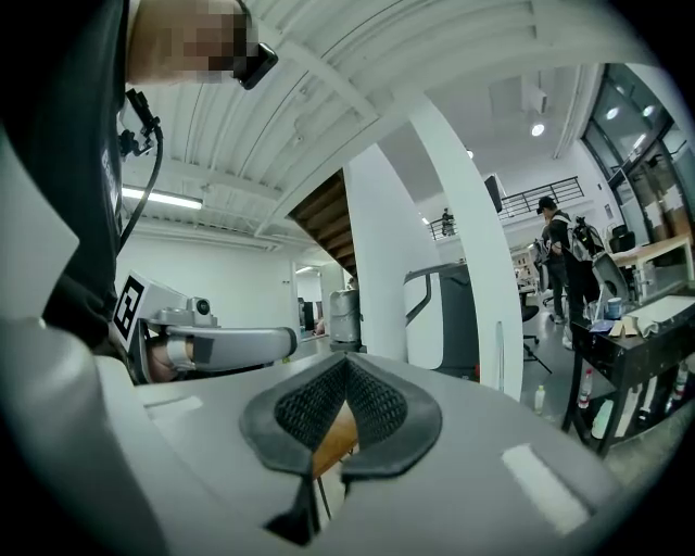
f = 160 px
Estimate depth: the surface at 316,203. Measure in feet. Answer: 7.7 ft.
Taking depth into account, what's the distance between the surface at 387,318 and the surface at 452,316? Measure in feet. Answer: 1.9 ft.
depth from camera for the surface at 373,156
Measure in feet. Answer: 7.3 ft.
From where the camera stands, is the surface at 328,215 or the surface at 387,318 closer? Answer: The surface at 387,318.
